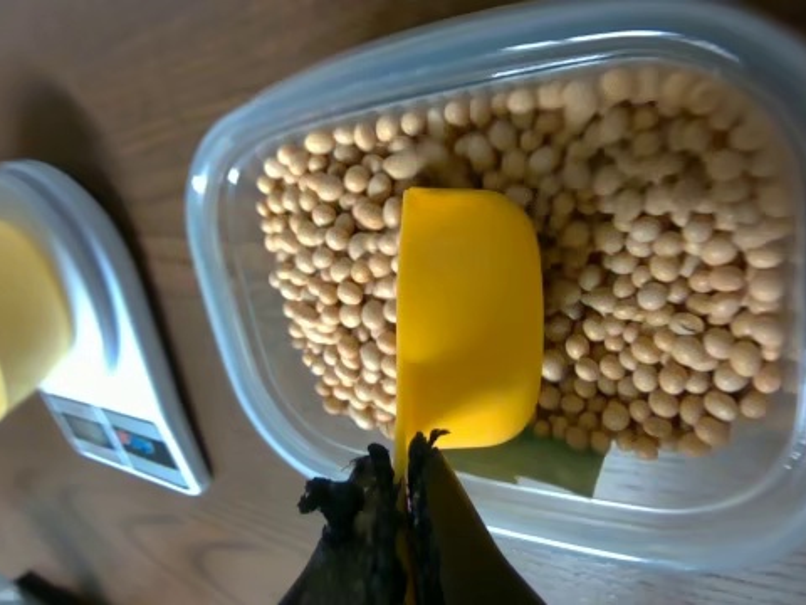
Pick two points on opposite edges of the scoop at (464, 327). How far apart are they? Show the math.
True span ≈ 3.2 cm
Edges: (398, 327), (541, 329)
Span in pixels = √((541 − 398)² + (329 − 327)²) = 143 px
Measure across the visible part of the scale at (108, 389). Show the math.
True span ≈ 22.2 cm
Edges: (12, 161), (156, 483)
Span in pixels = √((156 − 12)² + (483 − 161)²) = 353 px
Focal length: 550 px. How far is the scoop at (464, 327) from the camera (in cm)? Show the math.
Depth = focal length × true span ÷ span in pixels = 550 × 3.2 ÷ 143 = 12.3 cm
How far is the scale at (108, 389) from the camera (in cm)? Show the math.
Depth = focal length × true span ÷ span in pixels = 550 × 22.2 ÷ 353 = 34.6 cm
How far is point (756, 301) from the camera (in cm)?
11.0
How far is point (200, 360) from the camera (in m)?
0.319
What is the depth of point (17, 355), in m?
0.274
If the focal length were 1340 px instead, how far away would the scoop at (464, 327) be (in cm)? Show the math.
Depth = focal length × true span ÷ span in pixels = 1340 × 3.2 ÷ 143 = 30.0 cm
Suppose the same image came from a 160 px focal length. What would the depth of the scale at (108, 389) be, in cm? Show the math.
Depth = focal length × true span ÷ span in pixels = 160 × 22.2 ÷ 353 = 10.1 cm
